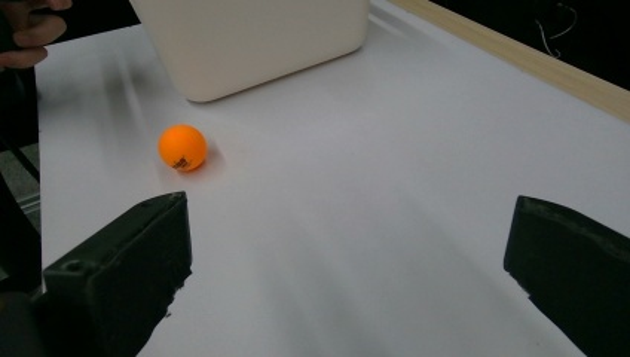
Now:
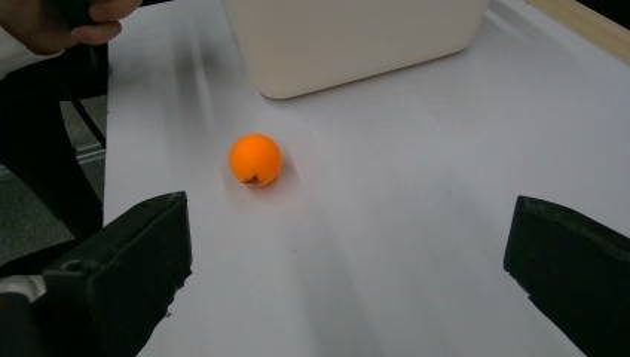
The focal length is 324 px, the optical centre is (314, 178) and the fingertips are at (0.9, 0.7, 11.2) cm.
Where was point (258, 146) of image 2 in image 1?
[183, 133]
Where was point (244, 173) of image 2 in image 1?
[173, 157]
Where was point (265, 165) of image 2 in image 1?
[191, 149]
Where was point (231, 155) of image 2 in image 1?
[160, 144]
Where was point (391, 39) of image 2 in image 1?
[293, 41]
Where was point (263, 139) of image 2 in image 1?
[188, 128]
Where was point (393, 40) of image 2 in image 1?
[294, 43]
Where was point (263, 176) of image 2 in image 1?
[190, 158]
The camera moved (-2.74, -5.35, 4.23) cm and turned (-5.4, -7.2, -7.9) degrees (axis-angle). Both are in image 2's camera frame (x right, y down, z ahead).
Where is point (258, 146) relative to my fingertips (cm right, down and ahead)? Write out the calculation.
In image 1: (183, 133)
Lens distortion: small
Corrected for the turn = (183, 133) rotated by (5.4, 7.2, 7.9) degrees = (235, 89)
Parallax in y = 89 − 146 = -57 px
Pixels from centre = 89 − 178 = -89 px
Depth = (focal length × move down − pixels from centre × move ahead) / parallax = (324 × (-5.35) − (-89) × 4.23) / (-57) = (-1733.4 − (-376.47)) / (-57) = -1356.93 / (-57) = 23.8 cm
Right of the camera = (x − centre x) × depth / focal length = (258 − 314) × 23.8 / 324 = -4.1 cm
Down from the camera = (y − centre y) × depth / focal length = (146 − 178) × 23.8 / 324 = -2.4 cm
Offset = (right, down, depth) − fingertips = (-4.1, -2.4, 23.8) − (0.9, 0.7, 11.2) = (-5.0, -3.1, 12.6) cm
Between the fingers? no
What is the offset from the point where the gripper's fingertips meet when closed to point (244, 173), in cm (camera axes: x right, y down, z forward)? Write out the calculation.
In image 1: (173, 157)
Lens distortion: small
Corrected for the turn = (173, 157) rotated by (5.4, 7.2, 7.9) degrees = (224, 112)
Parallax in y = 112 − 173 = -61 px
Pixels from centre = 112 − 178 = -66 px
Depth = (focal length × move down − pixels from centre × move ahead) / parallax = (324 × (-5.35) − (-66) × 4.23) / (-61) = (-1733.4 − (-279.18)) / (-61) = -1454.22 / (-61) = 23.8 cm
Right of the camera = (x − centre x) × depth / focal length = (244 − 314) × 23.8 / 324 = -5.1 cm
Down from the camera = (y − centre y) × depth / focal length = (173 − 178) × 23.8 / 324 = -0.4 cm
Offset = (right, down, depth) − fingertips = (-5.1, -0.4, 23.8) − (0.9, 0.7, 11.2) = (-6.0, -1.1, 12.6) cm
Between the fingers? no
